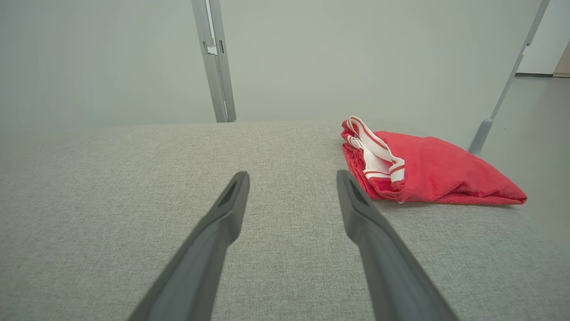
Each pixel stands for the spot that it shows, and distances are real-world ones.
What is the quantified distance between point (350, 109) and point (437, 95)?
0.309m

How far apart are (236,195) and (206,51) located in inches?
28.38

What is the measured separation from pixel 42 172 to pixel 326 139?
452 mm

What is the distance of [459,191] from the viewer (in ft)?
0.859

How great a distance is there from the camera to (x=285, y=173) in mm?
304

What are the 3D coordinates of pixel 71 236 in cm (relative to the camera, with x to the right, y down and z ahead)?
(-22.4, 8.1, 22.1)

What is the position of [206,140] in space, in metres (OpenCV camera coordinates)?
(-0.138, -0.034, 0.390)

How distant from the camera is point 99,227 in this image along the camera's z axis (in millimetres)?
230

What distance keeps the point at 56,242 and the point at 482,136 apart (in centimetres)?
121.4

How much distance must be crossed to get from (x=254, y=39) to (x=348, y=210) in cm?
71.1

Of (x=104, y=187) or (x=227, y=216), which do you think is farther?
(x=104, y=187)

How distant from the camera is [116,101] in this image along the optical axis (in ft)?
2.468

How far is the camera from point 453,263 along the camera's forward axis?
200mm

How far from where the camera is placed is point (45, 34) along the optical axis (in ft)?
2.063

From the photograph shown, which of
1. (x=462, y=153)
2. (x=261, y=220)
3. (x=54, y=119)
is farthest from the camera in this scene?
(x=54, y=119)

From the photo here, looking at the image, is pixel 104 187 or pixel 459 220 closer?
pixel 459 220

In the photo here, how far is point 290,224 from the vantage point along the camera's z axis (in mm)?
233

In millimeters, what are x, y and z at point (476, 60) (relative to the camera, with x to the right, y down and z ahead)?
(636, -327, 698)

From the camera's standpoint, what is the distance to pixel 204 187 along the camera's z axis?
0.912ft

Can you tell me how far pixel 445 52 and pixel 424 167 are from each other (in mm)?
635

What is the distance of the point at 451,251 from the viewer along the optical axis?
8.27 inches

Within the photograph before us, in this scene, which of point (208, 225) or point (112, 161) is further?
point (112, 161)

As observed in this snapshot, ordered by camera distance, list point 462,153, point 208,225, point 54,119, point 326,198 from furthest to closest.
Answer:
point 54,119 → point 462,153 → point 326,198 → point 208,225
